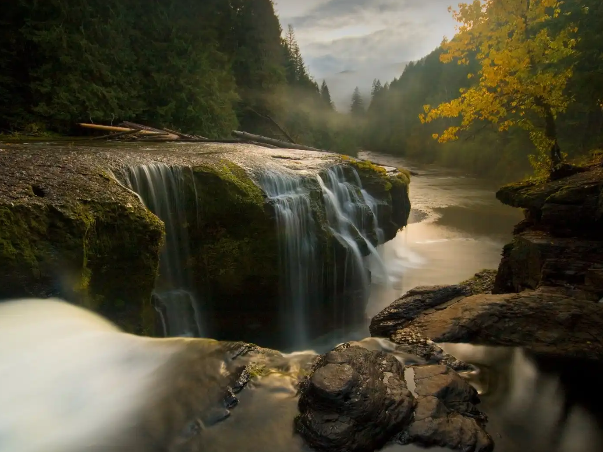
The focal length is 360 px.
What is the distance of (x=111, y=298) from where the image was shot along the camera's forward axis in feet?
15.7

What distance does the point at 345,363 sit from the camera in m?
3.39

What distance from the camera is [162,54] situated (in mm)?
17256

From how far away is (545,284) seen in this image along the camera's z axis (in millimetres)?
6627

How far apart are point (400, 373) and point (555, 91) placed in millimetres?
9722

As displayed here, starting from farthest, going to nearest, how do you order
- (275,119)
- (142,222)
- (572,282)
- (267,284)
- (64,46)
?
(275,119) → (64,46) → (267,284) → (572,282) → (142,222)

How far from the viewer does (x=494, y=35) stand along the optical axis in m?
10.6

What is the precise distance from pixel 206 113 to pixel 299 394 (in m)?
16.8

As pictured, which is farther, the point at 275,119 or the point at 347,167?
the point at 275,119

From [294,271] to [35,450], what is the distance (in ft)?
20.2

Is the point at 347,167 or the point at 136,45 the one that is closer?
the point at 347,167

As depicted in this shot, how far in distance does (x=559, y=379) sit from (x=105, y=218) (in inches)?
234

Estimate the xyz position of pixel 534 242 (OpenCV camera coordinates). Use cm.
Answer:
(468, 34, 760)

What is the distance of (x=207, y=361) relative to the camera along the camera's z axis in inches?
140

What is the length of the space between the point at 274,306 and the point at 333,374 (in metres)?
5.31

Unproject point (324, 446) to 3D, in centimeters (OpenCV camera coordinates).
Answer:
(17, 174, 281)

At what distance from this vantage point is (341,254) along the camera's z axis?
921 cm

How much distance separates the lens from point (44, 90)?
11.5 meters

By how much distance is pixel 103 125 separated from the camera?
1279 cm

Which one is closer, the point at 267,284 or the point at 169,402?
the point at 169,402

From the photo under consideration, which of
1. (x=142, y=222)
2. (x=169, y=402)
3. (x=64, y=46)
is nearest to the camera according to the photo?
(x=169, y=402)

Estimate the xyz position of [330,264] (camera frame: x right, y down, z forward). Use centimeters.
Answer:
(70, 97, 904)

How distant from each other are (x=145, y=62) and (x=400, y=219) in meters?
13.1
